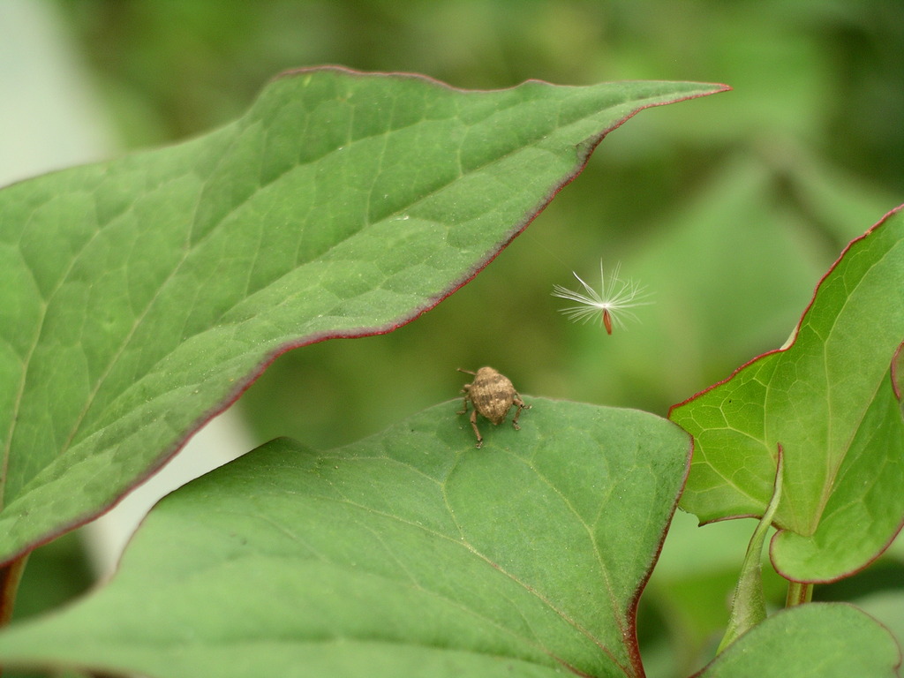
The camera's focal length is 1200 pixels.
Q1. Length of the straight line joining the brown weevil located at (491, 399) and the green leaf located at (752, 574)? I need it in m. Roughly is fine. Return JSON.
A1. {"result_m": 0.02}

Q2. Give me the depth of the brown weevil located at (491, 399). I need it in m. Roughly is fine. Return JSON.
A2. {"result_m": 0.09}

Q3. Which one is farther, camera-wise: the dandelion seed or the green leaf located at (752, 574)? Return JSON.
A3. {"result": "dandelion seed"}

